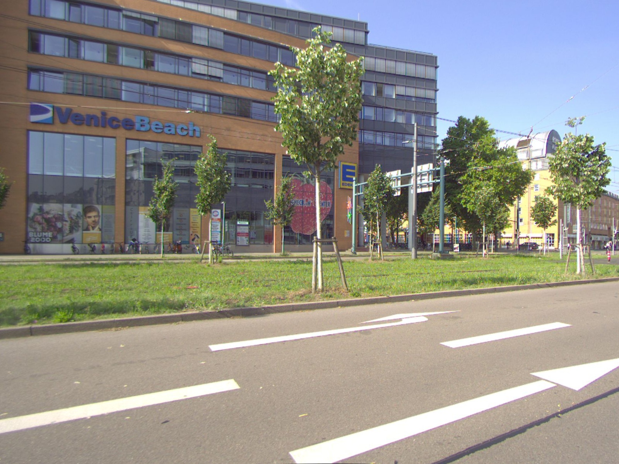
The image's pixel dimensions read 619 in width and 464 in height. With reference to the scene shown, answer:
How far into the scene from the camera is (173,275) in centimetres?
1402

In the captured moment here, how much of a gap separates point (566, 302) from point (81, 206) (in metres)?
38.3

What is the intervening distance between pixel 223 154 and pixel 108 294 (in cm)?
1266

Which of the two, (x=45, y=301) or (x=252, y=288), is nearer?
(x=45, y=301)

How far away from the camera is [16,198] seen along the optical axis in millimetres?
34367

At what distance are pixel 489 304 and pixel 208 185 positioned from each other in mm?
15094

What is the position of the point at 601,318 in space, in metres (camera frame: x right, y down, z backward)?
(5.35, 1.51, -6.67)

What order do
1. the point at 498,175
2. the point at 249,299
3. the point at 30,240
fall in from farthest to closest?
the point at 498,175, the point at 30,240, the point at 249,299

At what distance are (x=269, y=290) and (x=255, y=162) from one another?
133 feet

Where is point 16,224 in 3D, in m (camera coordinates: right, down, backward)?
(-25.18, -0.63, -34.31)

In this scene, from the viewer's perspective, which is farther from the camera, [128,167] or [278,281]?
[128,167]

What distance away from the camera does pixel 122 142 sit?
36.6 m

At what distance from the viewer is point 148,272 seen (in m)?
15.0

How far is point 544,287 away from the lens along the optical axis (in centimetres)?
1041

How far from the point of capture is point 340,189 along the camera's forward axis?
1796 inches

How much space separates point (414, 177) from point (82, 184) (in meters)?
29.6

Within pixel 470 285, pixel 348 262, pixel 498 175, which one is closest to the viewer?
pixel 470 285

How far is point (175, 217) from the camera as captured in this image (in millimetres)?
38377

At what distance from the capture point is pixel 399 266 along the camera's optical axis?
19042 mm

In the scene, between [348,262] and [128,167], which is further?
[128,167]

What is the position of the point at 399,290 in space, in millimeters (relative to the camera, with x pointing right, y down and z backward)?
(2166, 1338, -9007)

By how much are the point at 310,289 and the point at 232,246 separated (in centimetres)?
3271

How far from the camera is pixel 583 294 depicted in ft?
30.0
